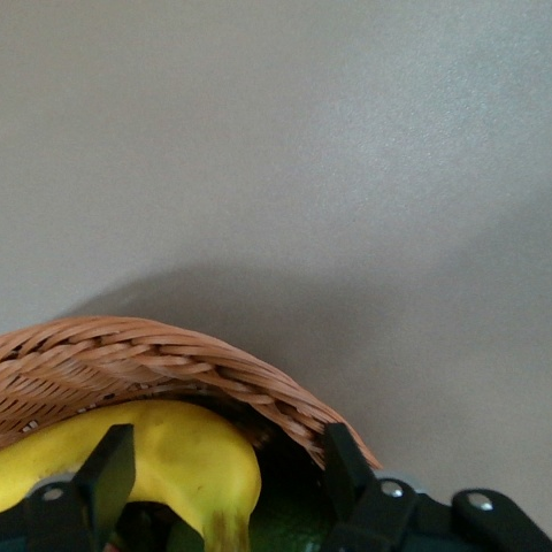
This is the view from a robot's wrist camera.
The banana near (194,462), compared to the basket near (33,376), appears on the right side in the image.
In image terms, the vertical direction the banana near (194,462) must move to reach the basket near (33,376) is up.
